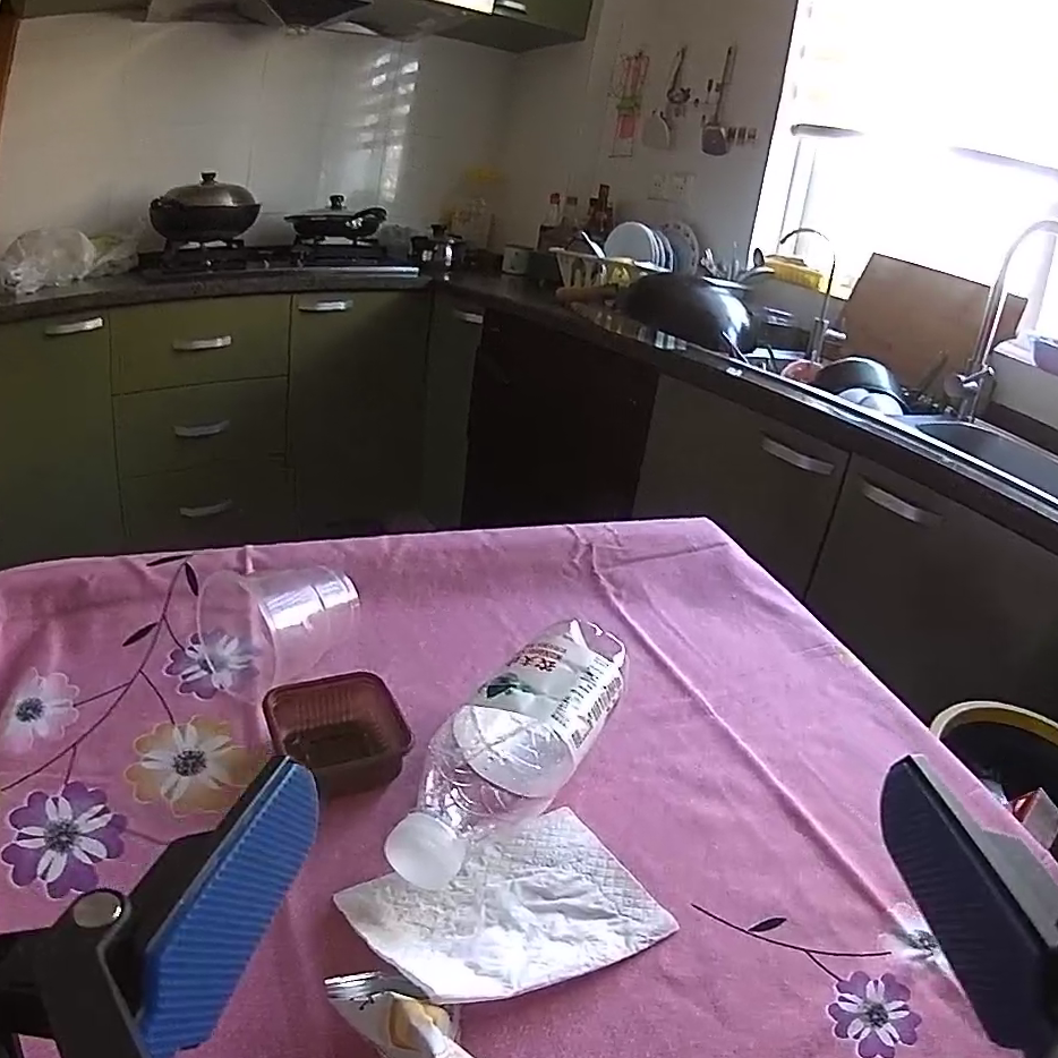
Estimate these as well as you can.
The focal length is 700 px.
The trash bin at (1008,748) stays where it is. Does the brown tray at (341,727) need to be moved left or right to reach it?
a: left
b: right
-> b
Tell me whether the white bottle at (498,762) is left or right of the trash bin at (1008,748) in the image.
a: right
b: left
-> b
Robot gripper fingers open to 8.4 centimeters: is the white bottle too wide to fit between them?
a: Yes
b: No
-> b
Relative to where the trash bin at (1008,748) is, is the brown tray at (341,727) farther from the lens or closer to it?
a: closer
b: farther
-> a
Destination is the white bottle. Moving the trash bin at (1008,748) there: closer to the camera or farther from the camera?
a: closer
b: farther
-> a
